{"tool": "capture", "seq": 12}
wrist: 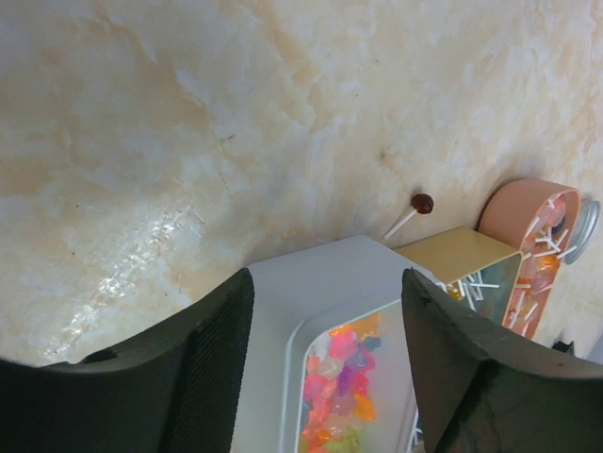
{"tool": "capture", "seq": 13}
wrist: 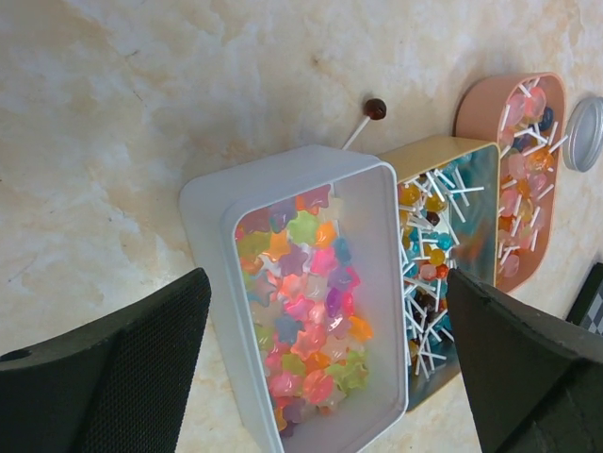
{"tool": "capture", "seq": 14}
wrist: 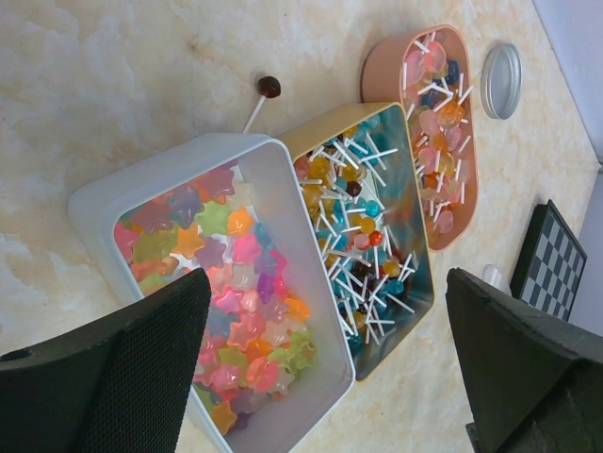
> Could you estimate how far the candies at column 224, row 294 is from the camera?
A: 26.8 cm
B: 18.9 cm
A
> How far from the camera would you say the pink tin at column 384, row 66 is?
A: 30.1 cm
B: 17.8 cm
A
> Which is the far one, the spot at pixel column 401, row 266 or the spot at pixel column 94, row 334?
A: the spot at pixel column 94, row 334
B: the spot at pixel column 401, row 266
B
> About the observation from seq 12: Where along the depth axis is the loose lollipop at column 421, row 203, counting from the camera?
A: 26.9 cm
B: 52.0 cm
A
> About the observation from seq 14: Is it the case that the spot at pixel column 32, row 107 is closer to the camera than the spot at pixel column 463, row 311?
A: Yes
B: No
B
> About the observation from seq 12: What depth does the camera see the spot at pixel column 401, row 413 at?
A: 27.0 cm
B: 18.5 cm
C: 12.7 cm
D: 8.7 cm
A
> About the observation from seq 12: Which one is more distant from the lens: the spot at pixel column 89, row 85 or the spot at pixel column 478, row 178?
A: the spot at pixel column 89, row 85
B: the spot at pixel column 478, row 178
B
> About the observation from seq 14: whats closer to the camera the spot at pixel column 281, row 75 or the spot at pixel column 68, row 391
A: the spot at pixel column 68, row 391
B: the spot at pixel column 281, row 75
A
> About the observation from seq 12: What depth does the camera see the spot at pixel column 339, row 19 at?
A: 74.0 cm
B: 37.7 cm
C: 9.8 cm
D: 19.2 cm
D
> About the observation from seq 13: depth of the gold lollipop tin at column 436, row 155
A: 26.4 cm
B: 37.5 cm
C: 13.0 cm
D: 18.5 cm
A
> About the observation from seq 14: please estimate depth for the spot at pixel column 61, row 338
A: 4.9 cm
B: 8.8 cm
B
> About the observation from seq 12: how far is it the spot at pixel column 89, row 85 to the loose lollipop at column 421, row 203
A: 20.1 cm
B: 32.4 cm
A
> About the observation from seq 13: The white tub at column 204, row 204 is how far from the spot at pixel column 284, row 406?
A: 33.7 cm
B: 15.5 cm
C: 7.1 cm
B
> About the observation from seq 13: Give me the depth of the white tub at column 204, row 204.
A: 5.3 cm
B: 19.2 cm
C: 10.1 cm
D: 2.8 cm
B
